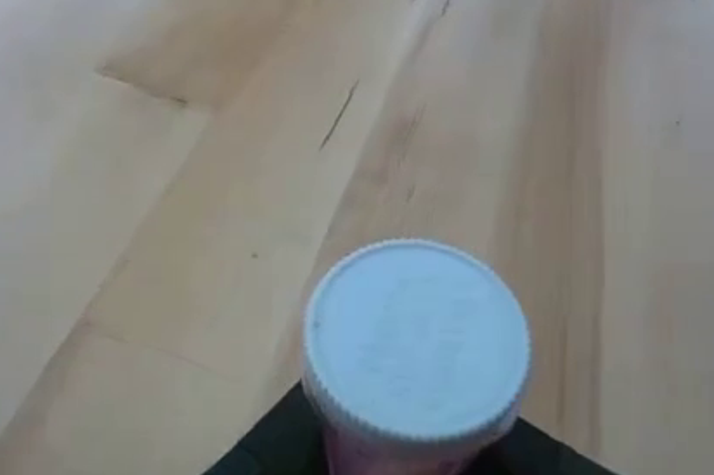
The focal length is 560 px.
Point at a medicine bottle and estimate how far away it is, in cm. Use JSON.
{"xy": [415, 337], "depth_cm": 6.7}
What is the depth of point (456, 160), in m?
0.177
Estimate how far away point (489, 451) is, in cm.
7.5
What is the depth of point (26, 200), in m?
0.148
